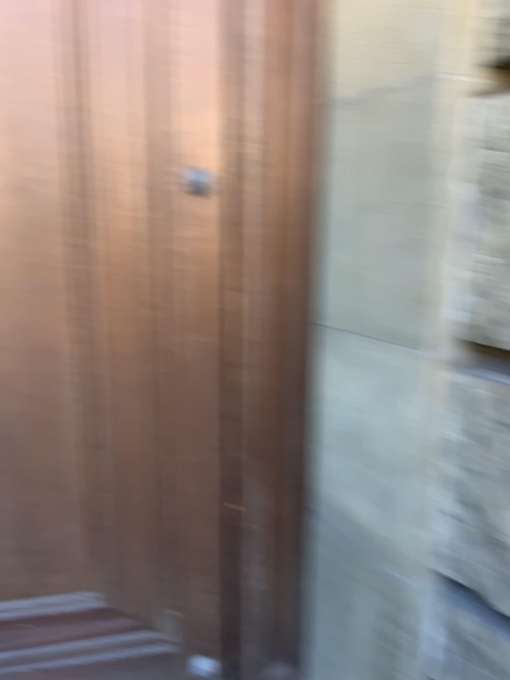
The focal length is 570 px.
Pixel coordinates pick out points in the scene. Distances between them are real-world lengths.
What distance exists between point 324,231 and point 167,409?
574 millimetres

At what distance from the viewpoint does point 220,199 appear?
4.32 ft

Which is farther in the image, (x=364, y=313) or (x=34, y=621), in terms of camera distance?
(x=34, y=621)

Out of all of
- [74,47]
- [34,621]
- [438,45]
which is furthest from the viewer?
[34,621]

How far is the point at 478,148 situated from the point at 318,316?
1.79 feet

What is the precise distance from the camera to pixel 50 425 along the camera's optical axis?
1.34m

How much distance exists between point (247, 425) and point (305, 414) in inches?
6.3

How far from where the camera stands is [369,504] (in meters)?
1.34

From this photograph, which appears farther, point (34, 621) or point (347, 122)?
point (34, 621)

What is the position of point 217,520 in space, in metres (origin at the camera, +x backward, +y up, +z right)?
(-1.48, -0.47, -0.10)

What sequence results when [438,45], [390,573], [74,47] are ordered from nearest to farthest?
[438,45]
[74,47]
[390,573]

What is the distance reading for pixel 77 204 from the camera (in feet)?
4.09

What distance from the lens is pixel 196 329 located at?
1.37 m

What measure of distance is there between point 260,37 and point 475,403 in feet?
2.95

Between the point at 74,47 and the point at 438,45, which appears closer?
the point at 438,45

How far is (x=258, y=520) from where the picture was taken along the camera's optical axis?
4.84ft

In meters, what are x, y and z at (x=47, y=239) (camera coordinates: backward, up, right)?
(-1.26, 0.22, -0.46)

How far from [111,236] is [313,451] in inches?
29.2

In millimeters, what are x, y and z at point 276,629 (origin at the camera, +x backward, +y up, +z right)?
(-1562, -796, 55)

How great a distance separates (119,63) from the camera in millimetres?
1211

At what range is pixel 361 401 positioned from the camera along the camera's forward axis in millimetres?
1331

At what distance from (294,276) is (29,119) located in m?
0.68

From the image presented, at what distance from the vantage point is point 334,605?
1496 millimetres
